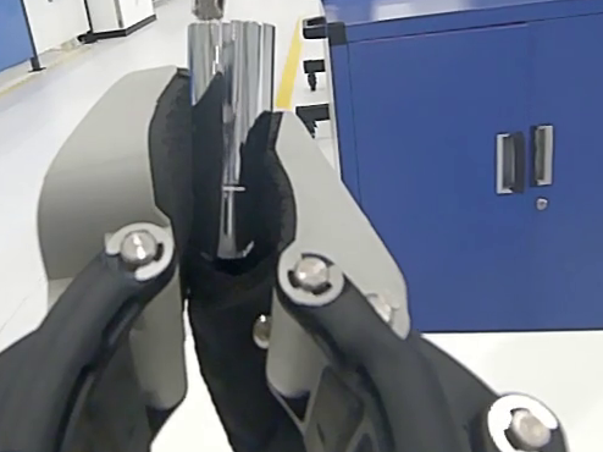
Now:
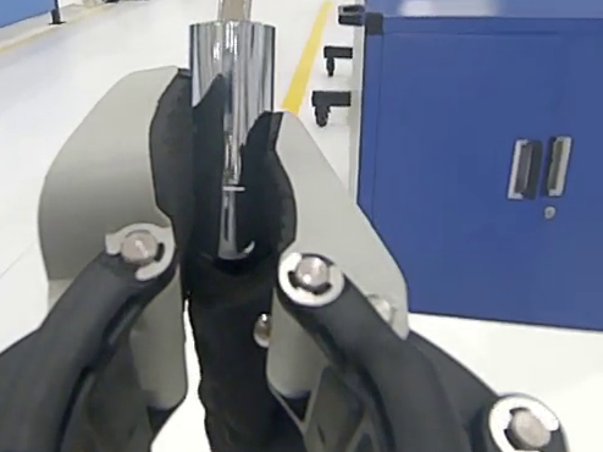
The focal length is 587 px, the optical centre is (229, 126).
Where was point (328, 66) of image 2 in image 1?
[310, 80]
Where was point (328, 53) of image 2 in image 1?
[308, 67]
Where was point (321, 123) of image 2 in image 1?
[311, 132]
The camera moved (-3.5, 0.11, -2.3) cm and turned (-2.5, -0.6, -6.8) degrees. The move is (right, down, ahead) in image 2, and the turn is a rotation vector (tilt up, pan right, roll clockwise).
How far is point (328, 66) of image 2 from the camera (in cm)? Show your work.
In image 1: (310, 80)
Lens distortion: small
Without the rotation = (310, 80) rotated by (2.5, 0.6, 6.8) degrees = (323, 64)
Parallax in x = 323 − 328 = -5 px, too small to triangulate
Depth by eye ≈ 339.8 cm
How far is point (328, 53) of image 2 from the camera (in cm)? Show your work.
In image 1: (308, 67)
Lens distortion: small
Without the rotation = (308, 67) rotated by (2.5, 0.6, 6.8) degrees = (323, 51)
Parallax in x = 323 − 328 = -5 px, too small to triangulate
Depth by eye ≈ 339.0 cm
